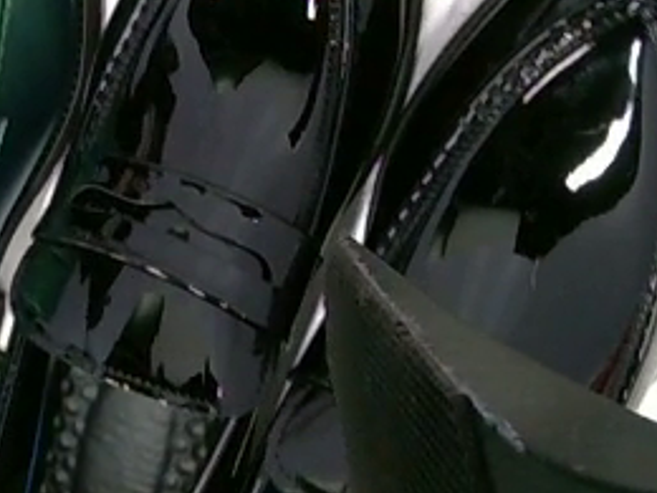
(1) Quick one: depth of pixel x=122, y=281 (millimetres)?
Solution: 267 millimetres, roughly.
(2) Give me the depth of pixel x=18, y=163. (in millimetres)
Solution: Somewhere near 315 millimetres.
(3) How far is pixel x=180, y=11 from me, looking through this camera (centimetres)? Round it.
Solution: Somewhere near 28 centimetres.
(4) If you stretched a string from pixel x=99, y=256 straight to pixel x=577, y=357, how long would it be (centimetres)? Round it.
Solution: Looks like 13 centimetres.
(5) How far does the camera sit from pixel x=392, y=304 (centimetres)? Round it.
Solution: Its depth is about 12 centimetres.
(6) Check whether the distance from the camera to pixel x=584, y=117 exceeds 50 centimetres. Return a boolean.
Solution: False
